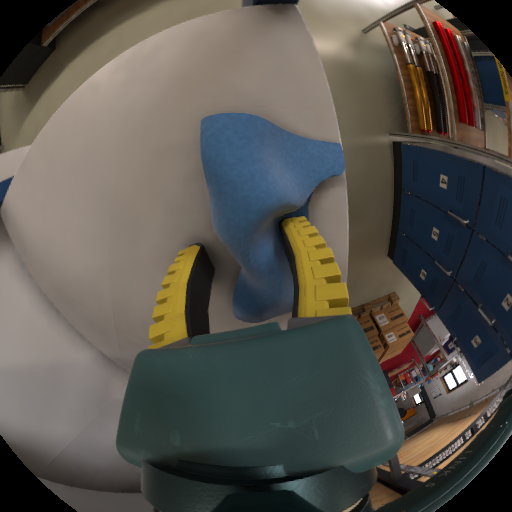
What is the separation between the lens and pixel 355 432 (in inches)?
0.85

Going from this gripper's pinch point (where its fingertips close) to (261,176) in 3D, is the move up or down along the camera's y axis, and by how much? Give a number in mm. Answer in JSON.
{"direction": "up", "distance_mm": 35}

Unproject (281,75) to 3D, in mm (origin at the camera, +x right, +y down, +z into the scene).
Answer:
(16, -116, 80)

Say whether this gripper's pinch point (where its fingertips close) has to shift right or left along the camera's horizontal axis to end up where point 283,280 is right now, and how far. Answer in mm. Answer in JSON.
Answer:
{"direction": "right", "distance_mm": 29}

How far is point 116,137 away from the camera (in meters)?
0.090

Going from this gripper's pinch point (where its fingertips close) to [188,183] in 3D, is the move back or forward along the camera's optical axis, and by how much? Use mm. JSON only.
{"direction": "back", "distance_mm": 22}

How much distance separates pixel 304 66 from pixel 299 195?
0.094 metres

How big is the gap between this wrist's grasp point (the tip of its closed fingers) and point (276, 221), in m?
0.032

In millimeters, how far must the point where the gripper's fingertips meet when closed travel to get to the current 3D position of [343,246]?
89

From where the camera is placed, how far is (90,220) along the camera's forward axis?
0.122 metres

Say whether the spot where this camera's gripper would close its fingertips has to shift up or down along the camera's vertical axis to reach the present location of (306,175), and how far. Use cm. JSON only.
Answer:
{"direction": "up", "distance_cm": 4.6}

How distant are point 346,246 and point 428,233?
116.4cm

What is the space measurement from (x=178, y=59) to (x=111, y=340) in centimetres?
37.0

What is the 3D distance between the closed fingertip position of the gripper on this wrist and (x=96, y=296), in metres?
0.201

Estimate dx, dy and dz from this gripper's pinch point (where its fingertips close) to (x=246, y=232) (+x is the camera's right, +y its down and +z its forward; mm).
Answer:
(4, -8, -40)

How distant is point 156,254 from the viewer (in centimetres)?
14.7

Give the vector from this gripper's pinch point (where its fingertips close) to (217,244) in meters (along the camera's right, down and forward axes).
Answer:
(-0.022, -0.004, 0.006)

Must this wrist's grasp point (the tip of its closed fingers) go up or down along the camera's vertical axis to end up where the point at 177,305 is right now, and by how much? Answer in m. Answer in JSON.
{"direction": "down", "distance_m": 0.029}

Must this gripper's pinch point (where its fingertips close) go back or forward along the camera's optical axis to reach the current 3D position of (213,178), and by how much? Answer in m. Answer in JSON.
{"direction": "back", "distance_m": 0.054}

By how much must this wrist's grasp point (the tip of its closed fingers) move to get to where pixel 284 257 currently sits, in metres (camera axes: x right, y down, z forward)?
(0.030, 0.006, 0.002)
